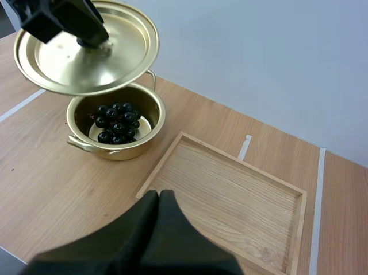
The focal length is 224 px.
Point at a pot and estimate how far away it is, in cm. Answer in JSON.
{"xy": [118, 151], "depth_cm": 35.2}
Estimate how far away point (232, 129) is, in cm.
49.4
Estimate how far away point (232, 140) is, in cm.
47.5
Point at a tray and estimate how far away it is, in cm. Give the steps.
Location: (230, 195)
Edge pixels: (154, 170), (300, 241)
Size in pixels = √((300 − 154)² + (241 − 170)²) = 162 px
Actual size ≈ 25.7 cm
Depth = focal length × actual size ÷ size in pixels = 224 × 25.7 ÷ 162 = 35.5 cm
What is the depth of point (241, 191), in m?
0.396
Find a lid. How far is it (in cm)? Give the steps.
Location: (63, 60)
Edge pixels: (26, 77), (153, 24)
Size in pixels = √((153 − 26)² + (77 − 24)²) = 138 px
Actual size ≈ 16.3 cm
Depth = focal length × actual size ÷ size in pixels = 224 × 16.3 ÷ 138 = 26.5 cm
